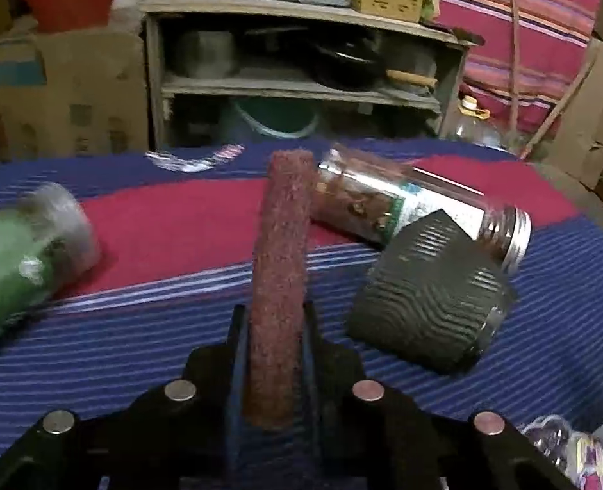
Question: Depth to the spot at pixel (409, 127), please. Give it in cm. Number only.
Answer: 108

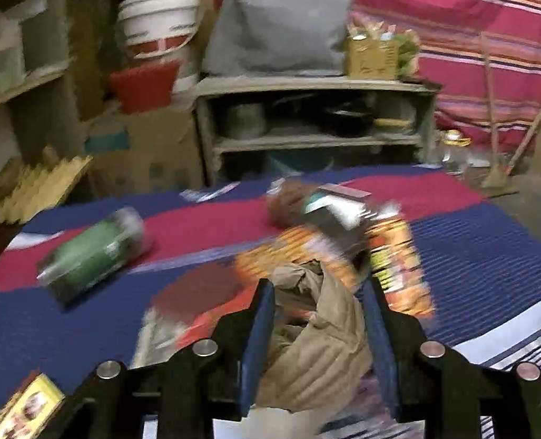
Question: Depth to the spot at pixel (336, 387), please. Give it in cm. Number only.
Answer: 10

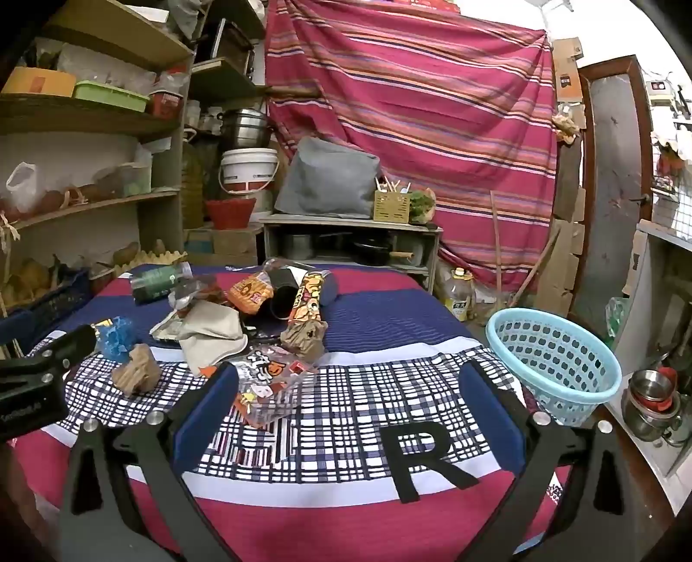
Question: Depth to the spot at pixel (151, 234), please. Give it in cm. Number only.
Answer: 93

